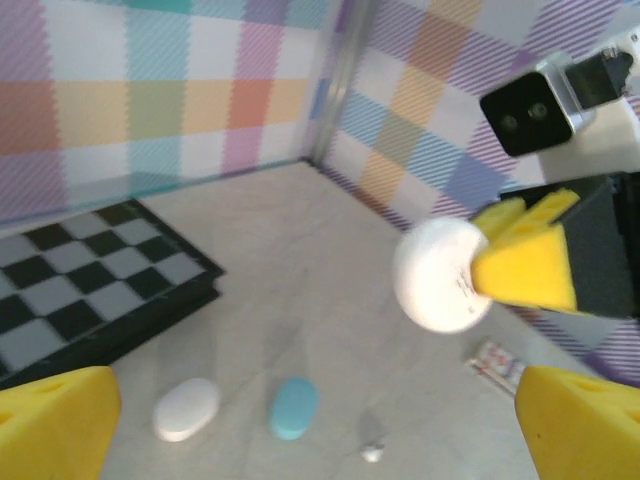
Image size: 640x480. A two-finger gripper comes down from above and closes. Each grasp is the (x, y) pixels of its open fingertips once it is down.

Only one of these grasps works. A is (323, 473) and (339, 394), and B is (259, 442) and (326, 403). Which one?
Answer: B

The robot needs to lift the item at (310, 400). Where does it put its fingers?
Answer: [[263, 399], [318, 427]]

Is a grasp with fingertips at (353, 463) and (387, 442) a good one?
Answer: Yes

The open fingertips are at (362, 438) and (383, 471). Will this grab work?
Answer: Yes

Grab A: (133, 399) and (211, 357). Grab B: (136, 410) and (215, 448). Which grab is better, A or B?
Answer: B

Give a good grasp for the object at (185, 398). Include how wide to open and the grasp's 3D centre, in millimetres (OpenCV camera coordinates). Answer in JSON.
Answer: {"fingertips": [[163, 393], [210, 438]], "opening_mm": 63, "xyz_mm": [-118, 161, 360]}

